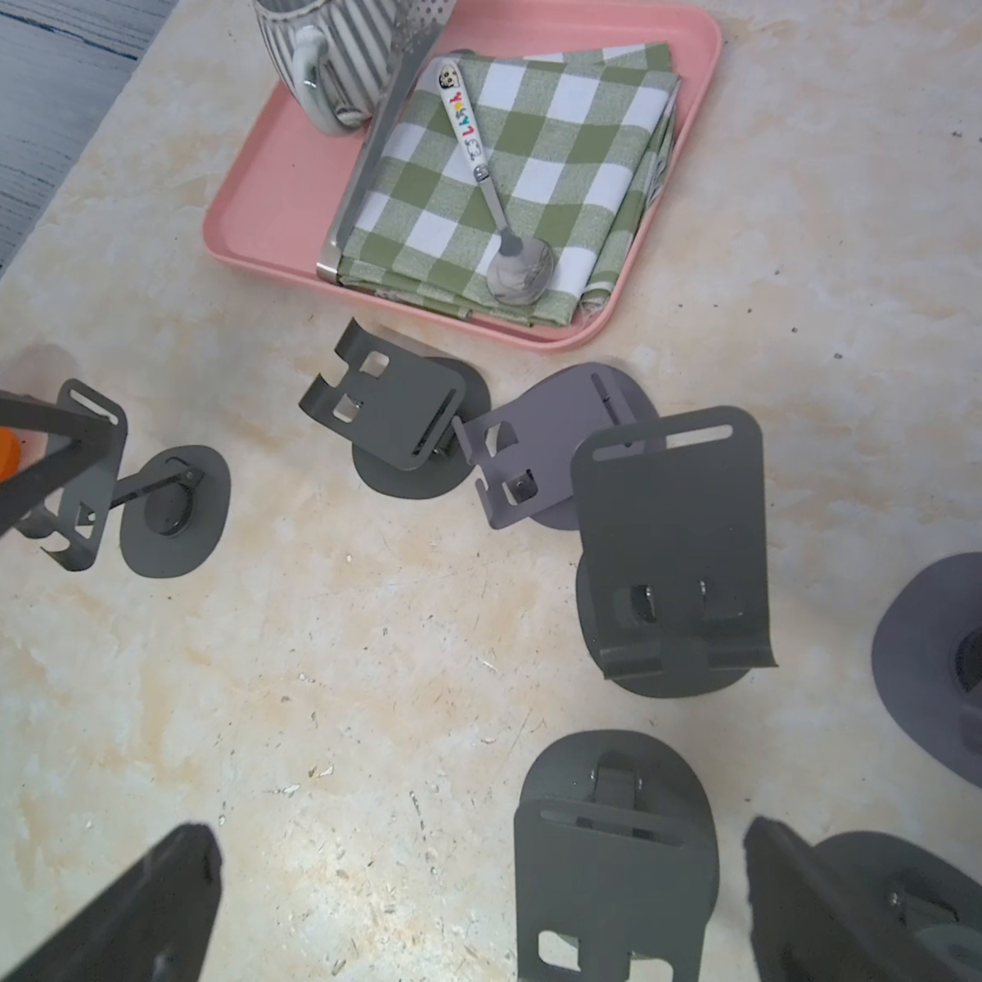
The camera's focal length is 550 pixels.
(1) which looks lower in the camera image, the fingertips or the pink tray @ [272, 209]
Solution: the fingertips
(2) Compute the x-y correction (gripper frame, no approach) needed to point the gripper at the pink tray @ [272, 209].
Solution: left: 15.4 cm; up: 9.8 cm
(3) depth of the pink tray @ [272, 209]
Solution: ~39.5 cm
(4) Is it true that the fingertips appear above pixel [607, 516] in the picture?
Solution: no
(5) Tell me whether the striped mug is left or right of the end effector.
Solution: left
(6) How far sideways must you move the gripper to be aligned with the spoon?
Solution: right: 1.9 cm
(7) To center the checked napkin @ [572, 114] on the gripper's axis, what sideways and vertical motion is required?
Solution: right: 4.9 cm; up: 14.3 cm
